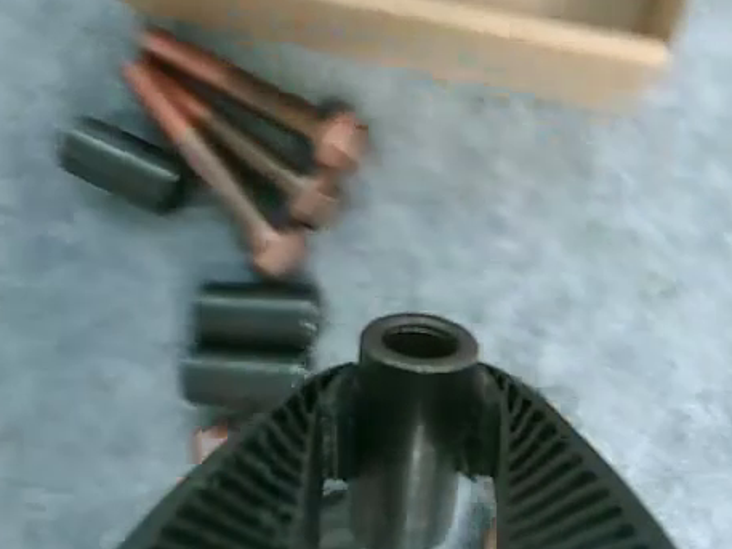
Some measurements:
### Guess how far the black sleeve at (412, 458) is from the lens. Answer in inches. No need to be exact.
5in, roughly.

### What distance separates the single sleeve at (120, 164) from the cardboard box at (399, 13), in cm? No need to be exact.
~10cm

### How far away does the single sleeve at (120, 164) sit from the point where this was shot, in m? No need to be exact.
Roughly 0.21m.

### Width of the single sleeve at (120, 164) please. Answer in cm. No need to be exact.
That'd be about 2cm.

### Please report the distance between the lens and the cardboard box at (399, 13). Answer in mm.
Estimated at 168mm.

